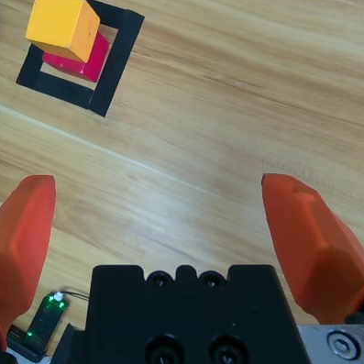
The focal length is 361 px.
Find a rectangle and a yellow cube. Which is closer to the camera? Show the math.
Rectangle: pixel (119, 64), depth ≈ 34.4 cm
Yellow cube: pixel (64, 22), depth ≈ 26.5 cm
Compare the depths: 26.5 < 34.4
Closer to the camera: yellow cube
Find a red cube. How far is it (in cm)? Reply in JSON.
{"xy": [76, 64], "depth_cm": 31.0}
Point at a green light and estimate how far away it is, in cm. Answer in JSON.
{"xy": [39, 319], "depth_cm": 34.9}
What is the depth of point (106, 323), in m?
0.07
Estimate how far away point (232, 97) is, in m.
0.32
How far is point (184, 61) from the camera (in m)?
0.33
